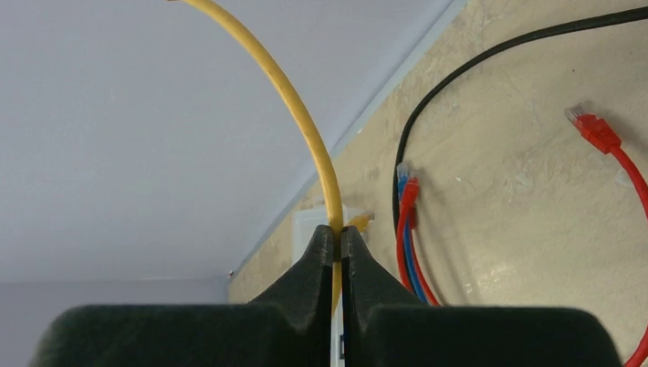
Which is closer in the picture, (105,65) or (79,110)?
(105,65)

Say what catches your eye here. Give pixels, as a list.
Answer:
- loose yellow cable (287,87)

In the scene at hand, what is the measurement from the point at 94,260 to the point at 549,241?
0.863 m

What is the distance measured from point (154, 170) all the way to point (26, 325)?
23.00 inches

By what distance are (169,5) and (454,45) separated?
259 mm

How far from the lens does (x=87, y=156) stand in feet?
1.727

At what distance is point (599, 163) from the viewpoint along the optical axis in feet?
0.805

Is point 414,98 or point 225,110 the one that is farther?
point 225,110

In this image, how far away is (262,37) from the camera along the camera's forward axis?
15.49 inches

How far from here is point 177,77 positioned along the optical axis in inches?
16.75

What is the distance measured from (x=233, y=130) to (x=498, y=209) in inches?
13.43

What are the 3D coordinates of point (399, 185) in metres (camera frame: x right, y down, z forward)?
(0.079, 0.002, 0.411)

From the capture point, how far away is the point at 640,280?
0.721ft

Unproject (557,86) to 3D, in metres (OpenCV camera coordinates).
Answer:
(0.167, -0.070, 0.275)

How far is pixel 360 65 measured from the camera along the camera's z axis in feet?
1.462

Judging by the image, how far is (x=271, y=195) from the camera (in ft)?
2.269

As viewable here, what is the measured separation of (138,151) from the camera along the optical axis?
0.531m

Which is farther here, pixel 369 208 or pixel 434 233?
pixel 369 208
